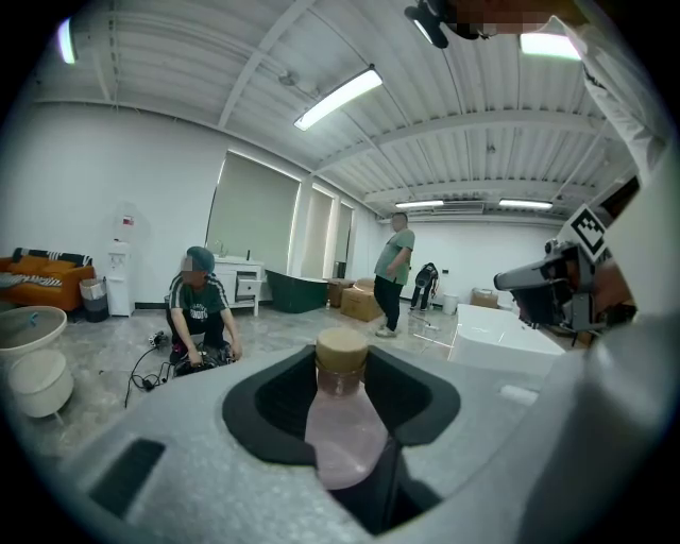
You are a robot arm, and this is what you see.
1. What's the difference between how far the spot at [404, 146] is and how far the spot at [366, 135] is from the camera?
Roughly 1.0 feet
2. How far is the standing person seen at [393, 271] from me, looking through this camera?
Roughly 6.2 feet
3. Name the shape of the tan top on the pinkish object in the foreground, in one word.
Cylindrical
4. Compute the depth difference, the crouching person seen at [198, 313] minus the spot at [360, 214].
Roughly -12.0 feet
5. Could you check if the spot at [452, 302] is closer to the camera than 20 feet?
Yes
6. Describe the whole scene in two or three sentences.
A wide fisheye view shows a bright room with white walls, a white ribbed ceiling with strip lights, and a shiny grey floor. A few people are in the room, one of them crouching over equipment and cables on the floor, with an orange sofa, a water dispenser, cardboard boxes and a dark green tub around them. In the foreground, a pinkish translucent object with a tan top sits between the dark pads of a gripper.
